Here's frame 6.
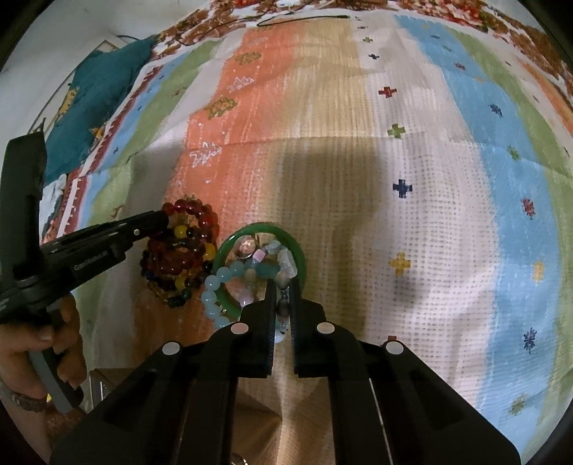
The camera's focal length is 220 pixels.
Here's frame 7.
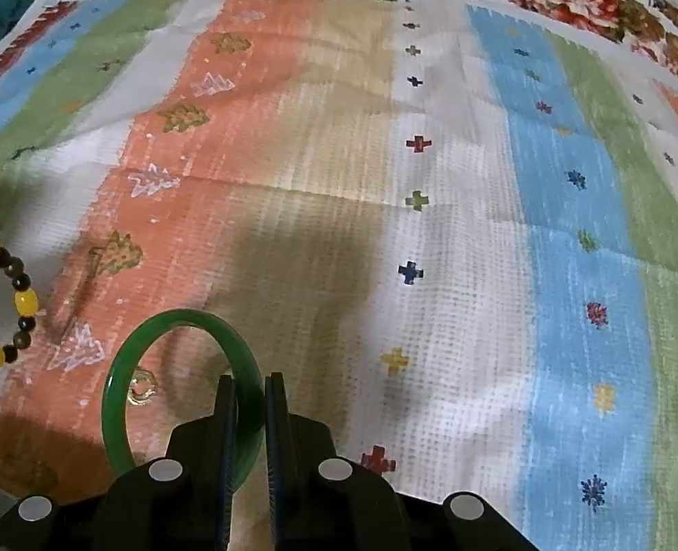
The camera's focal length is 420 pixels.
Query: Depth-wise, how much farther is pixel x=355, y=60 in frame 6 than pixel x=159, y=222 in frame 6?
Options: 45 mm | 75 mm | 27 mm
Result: 45 mm
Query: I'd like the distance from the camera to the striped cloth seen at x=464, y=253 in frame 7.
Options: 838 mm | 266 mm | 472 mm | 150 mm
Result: 266 mm
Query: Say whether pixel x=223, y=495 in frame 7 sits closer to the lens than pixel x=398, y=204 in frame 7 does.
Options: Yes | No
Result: Yes
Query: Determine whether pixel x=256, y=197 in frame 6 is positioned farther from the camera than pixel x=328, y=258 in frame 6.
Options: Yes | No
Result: Yes
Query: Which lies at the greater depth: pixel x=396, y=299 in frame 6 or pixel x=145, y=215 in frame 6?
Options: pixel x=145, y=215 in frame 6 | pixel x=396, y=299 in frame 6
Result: pixel x=145, y=215 in frame 6
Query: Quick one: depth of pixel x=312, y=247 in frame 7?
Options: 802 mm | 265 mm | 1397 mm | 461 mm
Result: 265 mm
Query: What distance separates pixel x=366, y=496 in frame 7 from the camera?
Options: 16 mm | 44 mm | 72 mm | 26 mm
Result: 72 mm
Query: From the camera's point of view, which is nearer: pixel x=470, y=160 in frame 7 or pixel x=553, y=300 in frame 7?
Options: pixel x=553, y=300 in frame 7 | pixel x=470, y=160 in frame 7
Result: pixel x=553, y=300 in frame 7
